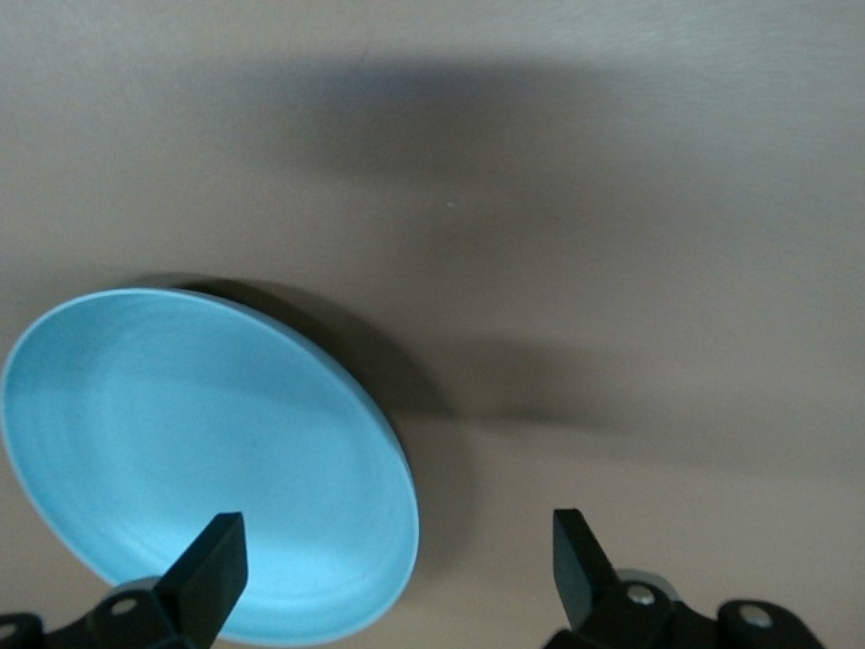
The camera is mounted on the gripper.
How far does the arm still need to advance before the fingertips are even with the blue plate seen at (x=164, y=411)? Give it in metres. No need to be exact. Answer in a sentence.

For the fingertips to be even with the blue plate seen at (x=164, y=411), the arm must advance 0.09 metres.

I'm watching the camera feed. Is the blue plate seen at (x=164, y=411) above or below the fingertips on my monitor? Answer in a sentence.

The blue plate seen at (x=164, y=411) appears above the fingertips in the image.

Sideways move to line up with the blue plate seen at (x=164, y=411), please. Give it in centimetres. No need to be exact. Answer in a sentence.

With respect to the gripper tips, the lateral displacement of the blue plate seen at (x=164, y=411) is 12 centimetres to the left.

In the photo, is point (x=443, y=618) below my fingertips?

Yes.

